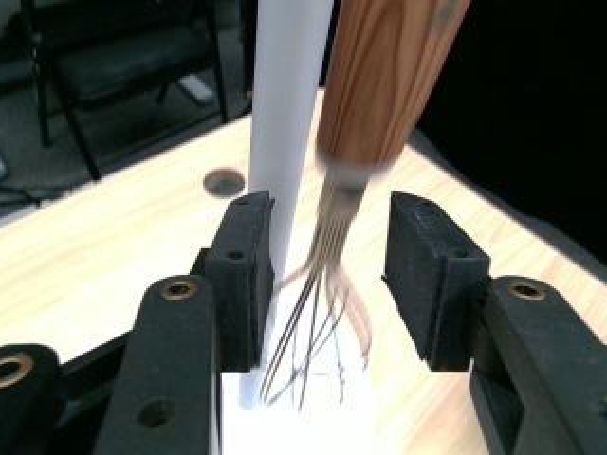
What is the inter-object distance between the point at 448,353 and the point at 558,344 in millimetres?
29

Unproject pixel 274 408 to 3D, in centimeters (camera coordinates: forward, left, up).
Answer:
(33.2, 2.4, -14.6)

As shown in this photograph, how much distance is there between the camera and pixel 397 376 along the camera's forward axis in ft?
1.23

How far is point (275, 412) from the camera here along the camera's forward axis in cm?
33.0

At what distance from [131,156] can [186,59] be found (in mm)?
473

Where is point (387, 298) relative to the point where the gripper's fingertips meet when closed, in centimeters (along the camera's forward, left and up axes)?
(31.2, -7.7, -7.1)

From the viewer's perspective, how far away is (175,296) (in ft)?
0.23

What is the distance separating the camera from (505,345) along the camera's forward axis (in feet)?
0.22

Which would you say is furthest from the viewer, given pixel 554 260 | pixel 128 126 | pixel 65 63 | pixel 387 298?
pixel 128 126

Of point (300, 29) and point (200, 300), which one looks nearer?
point (200, 300)

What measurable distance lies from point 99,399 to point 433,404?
355mm

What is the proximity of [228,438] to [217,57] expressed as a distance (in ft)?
3.37

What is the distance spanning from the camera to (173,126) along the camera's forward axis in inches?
58.71

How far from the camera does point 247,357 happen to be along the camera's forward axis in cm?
8.4

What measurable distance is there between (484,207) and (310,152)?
9.35 inches

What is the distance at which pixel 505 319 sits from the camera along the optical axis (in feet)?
0.22

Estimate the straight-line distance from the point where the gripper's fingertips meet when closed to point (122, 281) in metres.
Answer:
0.34

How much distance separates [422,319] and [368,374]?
304mm

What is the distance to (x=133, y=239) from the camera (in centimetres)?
42.7

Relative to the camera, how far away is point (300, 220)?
47.3 centimetres

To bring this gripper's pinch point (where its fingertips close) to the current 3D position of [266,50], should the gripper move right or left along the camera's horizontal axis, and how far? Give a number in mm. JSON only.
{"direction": "left", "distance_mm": 20}

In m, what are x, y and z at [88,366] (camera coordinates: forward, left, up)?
(0.067, 0.035, -0.023)

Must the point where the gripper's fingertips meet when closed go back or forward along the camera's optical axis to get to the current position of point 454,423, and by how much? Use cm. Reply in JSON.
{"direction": "forward", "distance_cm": 24.2}

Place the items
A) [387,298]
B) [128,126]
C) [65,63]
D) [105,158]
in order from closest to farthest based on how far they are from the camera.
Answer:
[387,298], [65,63], [105,158], [128,126]

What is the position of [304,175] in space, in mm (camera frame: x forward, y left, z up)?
(522, -1, 66)

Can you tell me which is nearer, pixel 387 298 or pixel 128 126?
pixel 387 298

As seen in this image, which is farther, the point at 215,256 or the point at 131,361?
the point at 215,256
